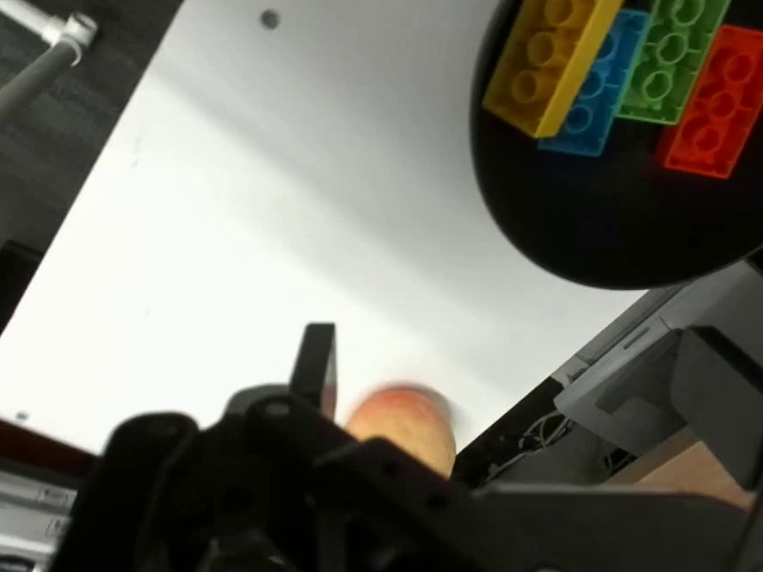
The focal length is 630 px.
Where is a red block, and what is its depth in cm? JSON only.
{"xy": [729, 98], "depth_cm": 27.6}
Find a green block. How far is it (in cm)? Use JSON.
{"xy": [668, 64], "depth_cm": 27.0}
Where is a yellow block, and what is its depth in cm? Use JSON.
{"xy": [544, 64], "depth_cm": 25.0}
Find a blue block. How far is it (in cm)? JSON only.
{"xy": [596, 94], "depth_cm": 27.1}
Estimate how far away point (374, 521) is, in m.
0.085
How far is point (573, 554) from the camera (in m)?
0.075
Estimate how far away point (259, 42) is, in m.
0.287
